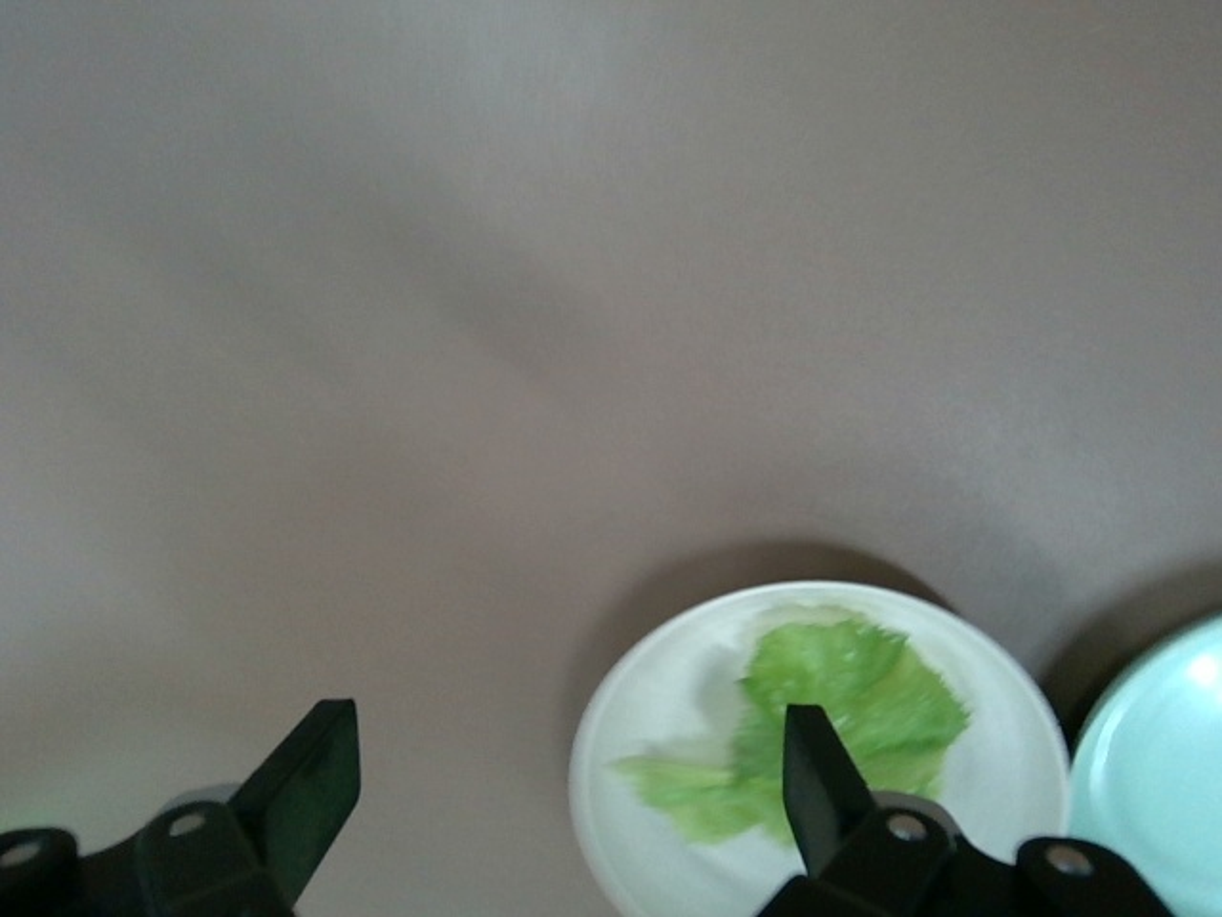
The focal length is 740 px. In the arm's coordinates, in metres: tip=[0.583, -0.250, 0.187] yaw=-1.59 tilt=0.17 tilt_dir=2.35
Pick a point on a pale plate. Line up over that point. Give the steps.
Pale plate: at (673, 692)
Going straight down, the gripper lands at: (645, 510)
Error right in the picture ≈ 0.014 m
Error up in the picture ≈ -0.092 m
Picture right, in the arm's axes = (cos(yaw), sin(yaw)) = (cos(-1.59), sin(-1.59)) = (-0.019, -1.000)
Picture up, in the arm's axes = (-sin(yaw), cos(yaw)) = (1.000, -0.019)
Move = error right × picture right + error up × picture up = 0.014 × (-0.019, -1.000) + (-0.092) × (1.000, -0.019) = (-0.092, -0.012) m
Target = tip + move = (0.583, -0.250) + (-0.092, -0.012) = (0.491, -0.262) m
Length of the move = √((-0.092)² + (-0.012)²) = 0.093 m
Lined up before the move (within 0.02 m)? 0.093 ≥ 0.02, so no
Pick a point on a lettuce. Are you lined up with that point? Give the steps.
Lettuce: at (898, 717)
Going straight down, the gripper lands at: (645, 510)
Error right in the picture ≈ 0.120 m
Error up in the picture ≈ -0.095 m
Picture right, in the arm's axes = (cos(yaw), sin(yaw)) = (cos(-1.59), sin(-1.59)) = (-0.019, -1.000)
Picture up, in the arm's axes = (-sin(yaw), cos(yaw)) = (1.000, -0.019)
Move = error right × picture right + error up × picture up = 0.120 × (-0.019, -1.000) + (-0.095) × (1.000, -0.019) = (-0.097, -0.118) m
Target = tip + move = (0.583, -0.250) + (-0.097, -0.118) = (0.486, -0.368) m
Length of the move = √((-0.097)² + (-0.118)²) = 0.153 m
Lined up (within 0.02 m)? 0.153 ≥ 0.02, so no
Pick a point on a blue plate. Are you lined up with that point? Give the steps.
Blue plate: at (1148, 763)
Going straight down, the gripper lands at: (645, 510)
Error right in the picture ≈ 0.235 m
Error up in the picture ≈ -0.116 m
Picture right, in the arm's axes = (cos(yaw), sin(yaw)) = (cos(-1.59), sin(-1.59)) = (-0.019, -1.000)
Picture up, in the arm's axes = (-sin(yaw), cos(yaw)) = (1.000, -0.019)
Move = error right × picture right + error up × picture up = 0.235 × (-0.019, -1.000) + (-0.116) × (1.000, -0.019) = (-0.120, -0.233) m
Target = tip + move = (0.583, -0.250) + (-0.120, -0.233) = (0.463, -0.483) m
Length of the move = √((-0.120)² + (-0.233)²) = 0.262 m
Lined up (within 0.02 m)? 0.262 ≥ 0.02, so no
